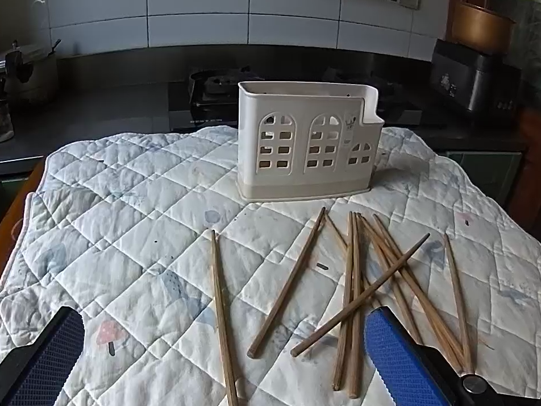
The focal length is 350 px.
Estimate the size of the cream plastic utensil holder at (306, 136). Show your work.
True span ~ 15.8 cm
Edge pixels: (309, 198), (311, 82)
Span in pixels = sqrt((311 - 309)**2 + (198 - 82)**2) = 116 px
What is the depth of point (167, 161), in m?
0.56
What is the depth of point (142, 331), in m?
0.29
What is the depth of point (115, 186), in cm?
49.0
